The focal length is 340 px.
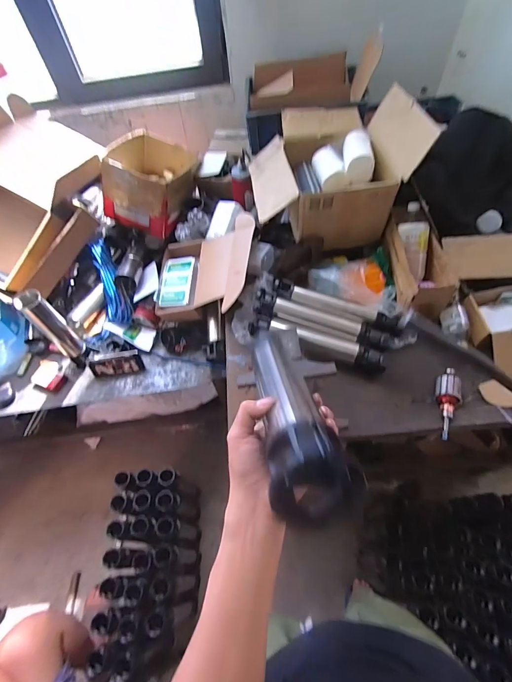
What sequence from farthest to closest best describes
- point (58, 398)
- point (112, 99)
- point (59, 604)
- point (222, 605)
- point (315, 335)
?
point (112, 99) → point (59, 604) → point (58, 398) → point (315, 335) → point (222, 605)

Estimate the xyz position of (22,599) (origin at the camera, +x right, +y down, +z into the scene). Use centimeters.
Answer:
(-87.8, 97.7, 128.0)

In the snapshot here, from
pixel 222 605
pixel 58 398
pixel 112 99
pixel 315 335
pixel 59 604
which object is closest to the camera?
pixel 222 605

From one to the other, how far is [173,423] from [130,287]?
707 mm

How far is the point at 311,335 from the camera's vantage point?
2.931ft

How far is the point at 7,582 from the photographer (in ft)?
4.22

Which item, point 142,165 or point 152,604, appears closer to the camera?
point 152,604

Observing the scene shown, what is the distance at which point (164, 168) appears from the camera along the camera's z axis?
1355mm

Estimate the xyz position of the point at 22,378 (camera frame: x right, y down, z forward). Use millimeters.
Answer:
(-765, 122, 1112)

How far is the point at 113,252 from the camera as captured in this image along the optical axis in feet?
4.07

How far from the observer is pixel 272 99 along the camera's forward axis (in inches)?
43.12

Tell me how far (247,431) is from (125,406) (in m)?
1.22

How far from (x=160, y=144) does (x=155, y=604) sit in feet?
5.06

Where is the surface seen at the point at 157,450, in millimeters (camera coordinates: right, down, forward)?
(-449, 499, 1550)

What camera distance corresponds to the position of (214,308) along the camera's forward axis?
3.451 ft

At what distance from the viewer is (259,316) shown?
94.7 centimetres

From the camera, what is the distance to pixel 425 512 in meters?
1.03

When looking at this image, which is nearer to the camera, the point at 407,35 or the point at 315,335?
the point at 315,335

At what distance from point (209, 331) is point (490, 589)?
41.66 inches

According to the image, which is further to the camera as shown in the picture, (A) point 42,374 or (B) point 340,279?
(A) point 42,374

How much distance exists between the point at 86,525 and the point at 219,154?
158.8 cm

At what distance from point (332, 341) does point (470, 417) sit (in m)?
0.36

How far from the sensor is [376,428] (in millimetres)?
808
